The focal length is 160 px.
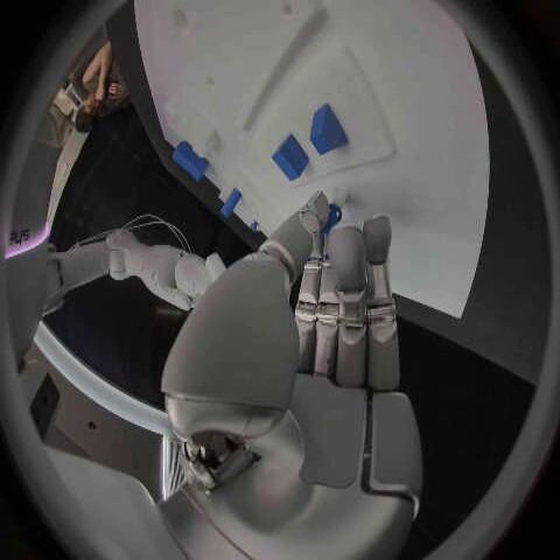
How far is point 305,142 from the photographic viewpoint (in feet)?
0.308

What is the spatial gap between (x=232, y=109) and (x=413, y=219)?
6.20 inches

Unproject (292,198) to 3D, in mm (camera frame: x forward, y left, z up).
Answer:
(172, -13, 75)

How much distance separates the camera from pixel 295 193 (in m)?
0.160

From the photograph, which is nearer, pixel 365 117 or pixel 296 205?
pixel 365 117

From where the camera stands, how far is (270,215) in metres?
0.242

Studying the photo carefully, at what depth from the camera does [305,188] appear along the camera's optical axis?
0.472 feet

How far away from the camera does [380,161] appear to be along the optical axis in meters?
0.073

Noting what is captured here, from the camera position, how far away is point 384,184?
8.5cm

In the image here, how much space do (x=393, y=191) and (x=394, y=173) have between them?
0.044 feet

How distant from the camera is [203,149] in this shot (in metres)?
0.155

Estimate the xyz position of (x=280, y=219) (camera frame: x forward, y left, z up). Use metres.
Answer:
(0.236, 0.000, 0.075)

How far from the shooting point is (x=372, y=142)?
6.4 centimetres

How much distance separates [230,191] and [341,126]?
0.227 metres

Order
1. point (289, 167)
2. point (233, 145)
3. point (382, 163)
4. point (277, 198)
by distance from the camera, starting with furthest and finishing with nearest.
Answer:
point (277, 198) > point (233, 145) > point (289, 167) > point (382, 163)

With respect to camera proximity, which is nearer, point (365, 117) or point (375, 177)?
point (365, 117)

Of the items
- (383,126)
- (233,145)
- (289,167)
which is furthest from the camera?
(233,145)

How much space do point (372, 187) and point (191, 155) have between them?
0.254 metres

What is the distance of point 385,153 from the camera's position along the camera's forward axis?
2.48 inches

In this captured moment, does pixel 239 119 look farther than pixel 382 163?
Yes

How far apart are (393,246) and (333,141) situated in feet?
0.335

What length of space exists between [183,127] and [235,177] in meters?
0.094

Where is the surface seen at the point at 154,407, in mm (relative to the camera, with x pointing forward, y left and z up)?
(1078, 1276, -1040)
